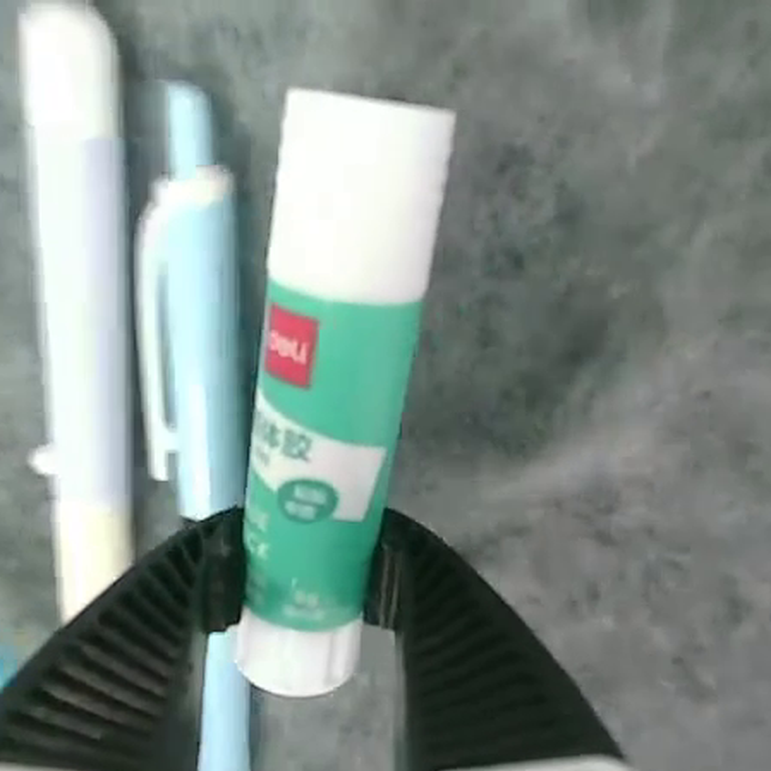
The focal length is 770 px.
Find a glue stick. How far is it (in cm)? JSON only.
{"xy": [333, 380], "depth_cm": 10.1}
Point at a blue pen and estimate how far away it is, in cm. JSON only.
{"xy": [198, 361], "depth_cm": 12.7}
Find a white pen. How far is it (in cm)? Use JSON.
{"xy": [78, 292], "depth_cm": 12.1}
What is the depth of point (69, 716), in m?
0.085
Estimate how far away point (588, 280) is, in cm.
12.5
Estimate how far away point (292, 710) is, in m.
0.160
